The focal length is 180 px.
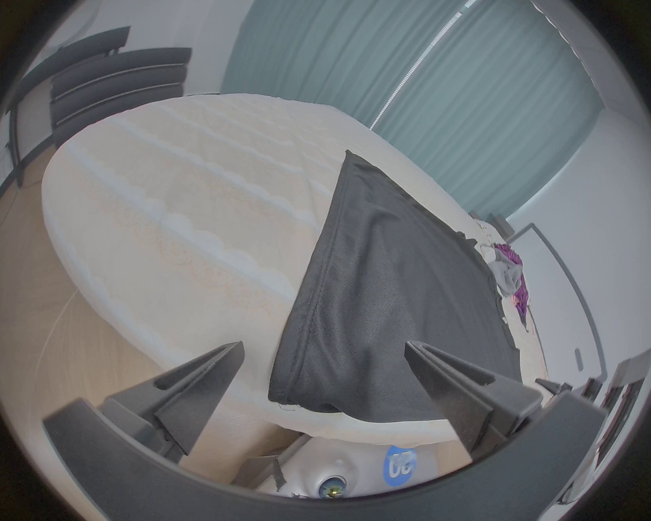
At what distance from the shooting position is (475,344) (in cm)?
21.0

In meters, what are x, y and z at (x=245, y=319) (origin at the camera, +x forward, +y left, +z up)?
(0.102, 0.051, -0.037)

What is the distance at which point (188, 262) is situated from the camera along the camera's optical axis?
3.95 inches

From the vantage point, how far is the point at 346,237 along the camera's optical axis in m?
0.19

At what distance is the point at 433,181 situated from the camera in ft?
3.29

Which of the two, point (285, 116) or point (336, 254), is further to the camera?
point (285, 116)

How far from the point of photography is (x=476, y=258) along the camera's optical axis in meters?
0.43

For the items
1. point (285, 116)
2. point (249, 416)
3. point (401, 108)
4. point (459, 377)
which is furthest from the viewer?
point (401, 108)

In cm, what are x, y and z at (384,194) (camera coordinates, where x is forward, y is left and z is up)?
(31.0, -11.1, 12.5)

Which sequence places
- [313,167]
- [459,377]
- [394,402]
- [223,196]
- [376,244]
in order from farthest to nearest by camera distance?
1. [313,167]
2. [376,244]
3. [223,196]
4. [394,402]
5. [459,377]

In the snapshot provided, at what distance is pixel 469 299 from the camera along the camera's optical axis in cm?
27.3

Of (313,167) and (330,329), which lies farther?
(313,167)

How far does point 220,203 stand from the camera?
0.442 feet

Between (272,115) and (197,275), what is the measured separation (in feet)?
1.35

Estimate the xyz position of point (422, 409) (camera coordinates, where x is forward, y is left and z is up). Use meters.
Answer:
(0.125, -0.095, -0.145)

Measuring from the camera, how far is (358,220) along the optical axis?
213 mm

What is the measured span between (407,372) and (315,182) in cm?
24.2

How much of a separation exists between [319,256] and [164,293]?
0.12 meters

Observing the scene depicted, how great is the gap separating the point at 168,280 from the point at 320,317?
0.352 feet

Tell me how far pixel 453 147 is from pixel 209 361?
6.298 ft

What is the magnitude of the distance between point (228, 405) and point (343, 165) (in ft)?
1.17

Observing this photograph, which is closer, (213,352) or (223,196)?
(213,352)

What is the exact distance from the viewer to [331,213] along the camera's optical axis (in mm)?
200
